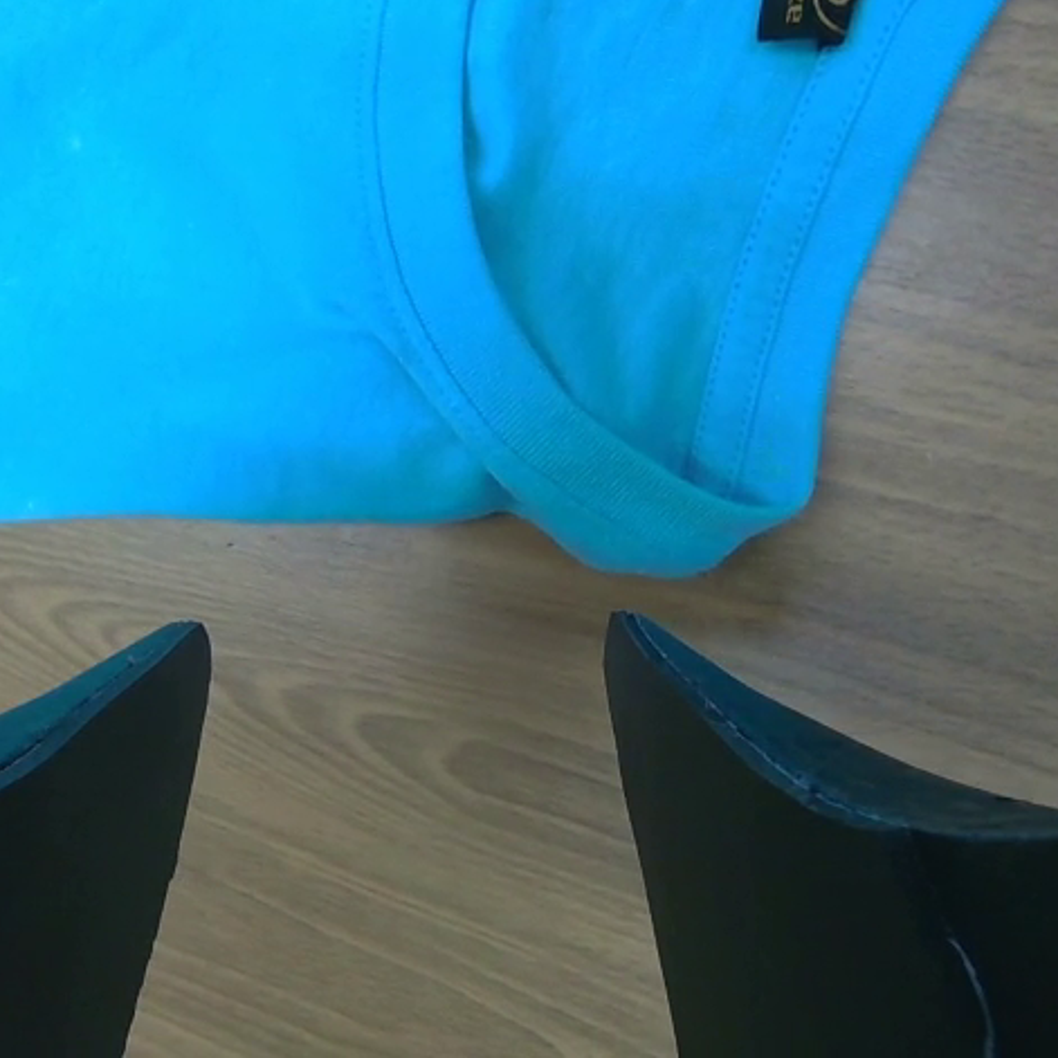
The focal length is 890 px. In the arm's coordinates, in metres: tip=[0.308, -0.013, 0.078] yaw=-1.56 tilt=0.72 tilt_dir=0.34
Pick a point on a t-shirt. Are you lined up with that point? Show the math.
T-shirt: pixel (254, 250)
Going straight down, the gripper lands at: (478, 564)
Error right in the image ≈ -0.041 m
Error up in the image ≈ 0.067 m
Image right, in the arm's axes = (cos(yaw), sin(yaw)) = (cos(-1.56), sin(-1.56)) = (0.011, -1.000)
Image up, in the arm's axes = (-sin(yaw), cos(yaw)) = (1.000, 0.011)
Move = error right * image right + error up * image up = -0.041 * (0.011, -1.000) + 0.067 * (1.000, 0.011) = (0.067, 0.042) m
Target = tip + move = (0.308, -0.013) + (0.067, 0.042) = (0.375, 0.029) m
Length of the move = sqrt(0.067^2 + 0.042^2) = 0.079 m
Lined up (within 0.02 m)? 0.079 >= 0.02, so no
